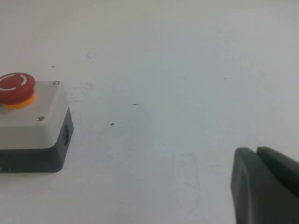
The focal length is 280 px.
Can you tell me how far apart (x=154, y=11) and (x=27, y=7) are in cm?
29.9

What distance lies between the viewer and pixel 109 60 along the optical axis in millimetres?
463

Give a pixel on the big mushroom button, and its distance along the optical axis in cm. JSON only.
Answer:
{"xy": [16, 85], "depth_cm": 25.1}

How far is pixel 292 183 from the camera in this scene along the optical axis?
0.075 metres

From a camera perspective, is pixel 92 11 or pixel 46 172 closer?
pixel 46 172

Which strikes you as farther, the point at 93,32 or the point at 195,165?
the point at 93,32

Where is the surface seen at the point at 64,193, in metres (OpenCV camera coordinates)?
(-0.074, 0.073, 0.262)

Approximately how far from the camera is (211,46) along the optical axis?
1.620 feet

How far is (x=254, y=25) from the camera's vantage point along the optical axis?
562mm

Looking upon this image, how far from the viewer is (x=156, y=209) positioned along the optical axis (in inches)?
9.74

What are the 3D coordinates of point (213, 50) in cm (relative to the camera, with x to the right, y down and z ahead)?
(11.6, -10.9, 48.2)

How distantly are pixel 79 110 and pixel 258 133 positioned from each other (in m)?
0.216

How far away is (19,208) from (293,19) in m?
0.601

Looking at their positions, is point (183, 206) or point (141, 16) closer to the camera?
point (183, 206)

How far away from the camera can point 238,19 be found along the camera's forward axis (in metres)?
0.590

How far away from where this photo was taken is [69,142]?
1.012 feet

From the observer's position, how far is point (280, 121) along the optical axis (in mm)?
336

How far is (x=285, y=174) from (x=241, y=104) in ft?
0.965
